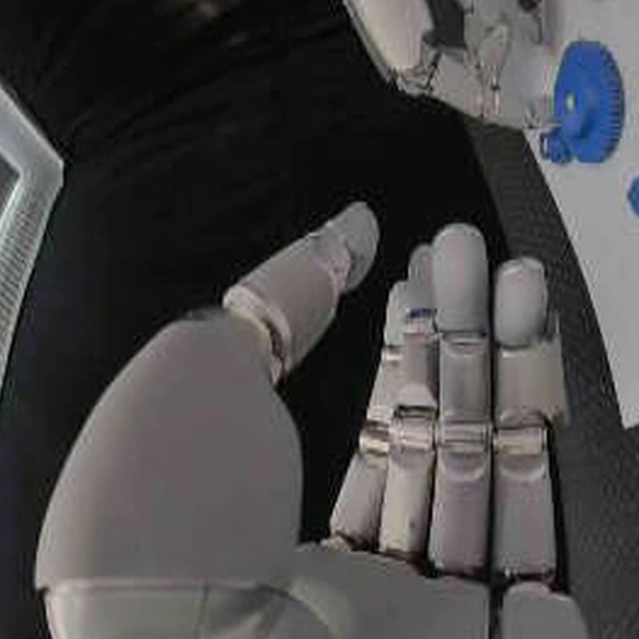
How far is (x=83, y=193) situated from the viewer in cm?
126.7

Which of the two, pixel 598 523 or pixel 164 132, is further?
pixel 164 132

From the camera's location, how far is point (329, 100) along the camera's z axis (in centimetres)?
95.0

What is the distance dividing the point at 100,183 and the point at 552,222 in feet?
5.210

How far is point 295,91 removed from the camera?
103.9 centimetres

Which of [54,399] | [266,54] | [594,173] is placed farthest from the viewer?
[266,54]

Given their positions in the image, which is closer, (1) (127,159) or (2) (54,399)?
(2) (54,399)

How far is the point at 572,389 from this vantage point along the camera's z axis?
0.214 m

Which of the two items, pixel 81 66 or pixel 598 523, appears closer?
pixel 598 523

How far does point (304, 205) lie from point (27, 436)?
113.0cm

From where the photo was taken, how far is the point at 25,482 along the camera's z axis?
0.797m

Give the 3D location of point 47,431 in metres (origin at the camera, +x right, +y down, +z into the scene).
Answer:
(-0.892, 0.273, 0.836)

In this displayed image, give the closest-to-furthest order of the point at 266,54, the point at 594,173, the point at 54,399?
the point at 594,173, the point at 54,399, the point at 266,54

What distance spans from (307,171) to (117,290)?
0.657 m

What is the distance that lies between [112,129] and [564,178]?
1.794 m

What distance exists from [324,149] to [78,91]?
1235mm

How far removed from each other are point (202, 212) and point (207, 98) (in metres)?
0.531

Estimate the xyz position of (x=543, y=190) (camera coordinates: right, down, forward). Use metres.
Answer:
(0.188, -0.091, 0.238)

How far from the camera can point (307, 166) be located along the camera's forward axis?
88.8 centimetres

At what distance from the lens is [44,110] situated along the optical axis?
1164 millimetres

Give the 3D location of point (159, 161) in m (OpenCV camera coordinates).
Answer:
(-0.605, -0.493, 1.135)

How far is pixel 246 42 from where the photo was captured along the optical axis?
3.828 ft

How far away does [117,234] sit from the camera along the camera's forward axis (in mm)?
1052
